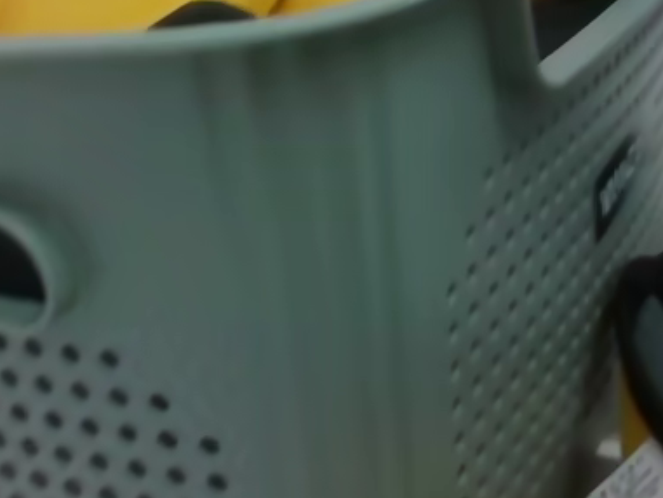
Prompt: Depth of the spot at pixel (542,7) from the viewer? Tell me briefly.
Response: It's roughly 14.0 inches from the lens.

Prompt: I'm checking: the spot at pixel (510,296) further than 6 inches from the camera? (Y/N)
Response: Y

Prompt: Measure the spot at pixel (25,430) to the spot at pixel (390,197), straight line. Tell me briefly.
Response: Straight line: 4.6 inches.

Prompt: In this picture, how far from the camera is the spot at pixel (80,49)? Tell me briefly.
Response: Its depth is about 7.8 inches.

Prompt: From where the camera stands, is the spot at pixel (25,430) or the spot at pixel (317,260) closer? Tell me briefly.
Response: It's the spot at pixel (317,260).

